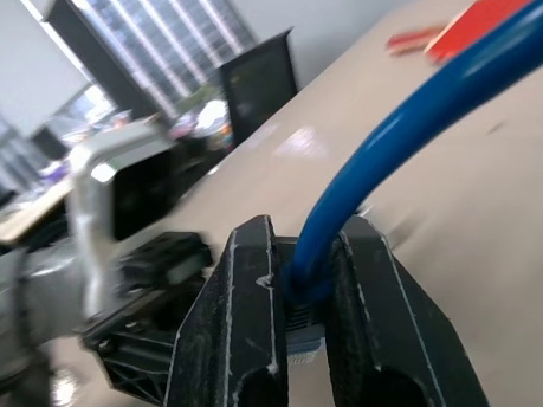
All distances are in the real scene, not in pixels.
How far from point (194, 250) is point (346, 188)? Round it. 17 cm
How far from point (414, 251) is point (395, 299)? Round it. 23 cm
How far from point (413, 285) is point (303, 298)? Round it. 2 cm
